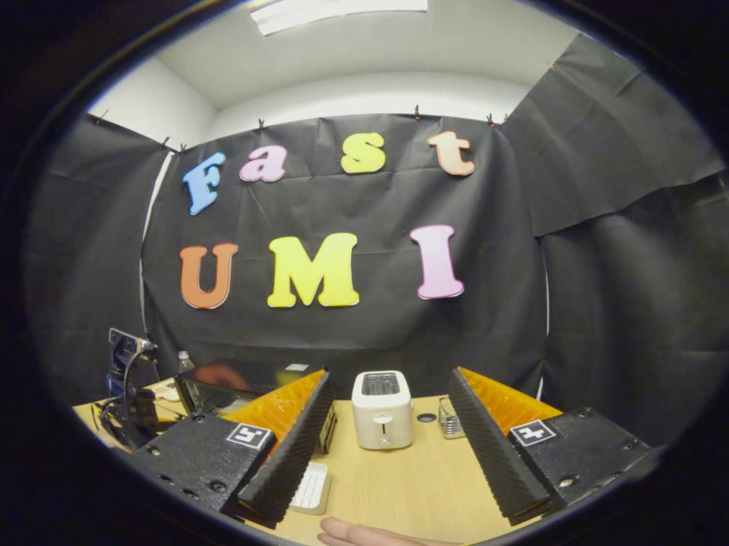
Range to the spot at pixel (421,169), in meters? I'd estimate 0.92 meters.
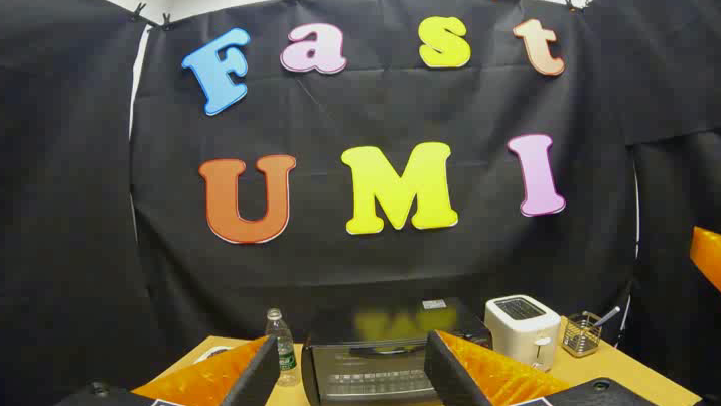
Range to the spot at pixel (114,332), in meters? I'd estimate 0.68 meters.
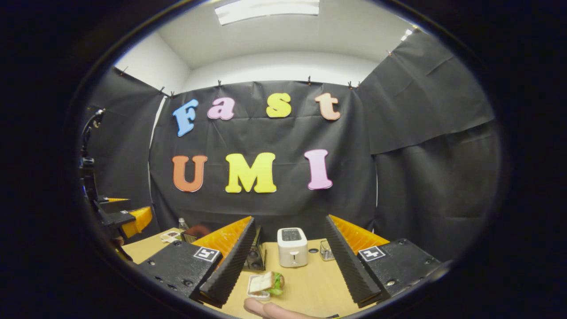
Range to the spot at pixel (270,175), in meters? I'd estimate 0.94 meters.
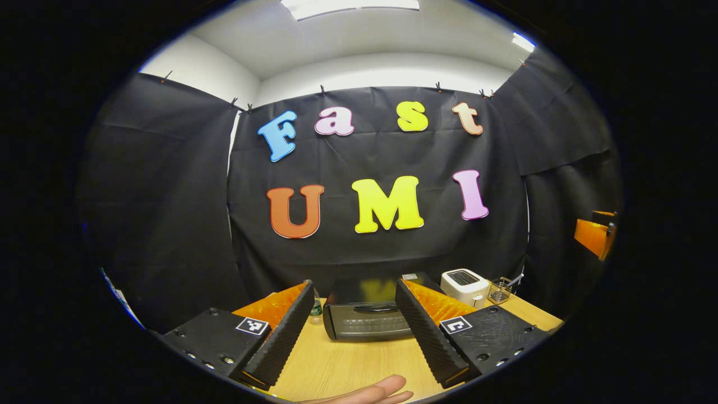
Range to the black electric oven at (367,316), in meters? I'd estimate 0.37 meters.
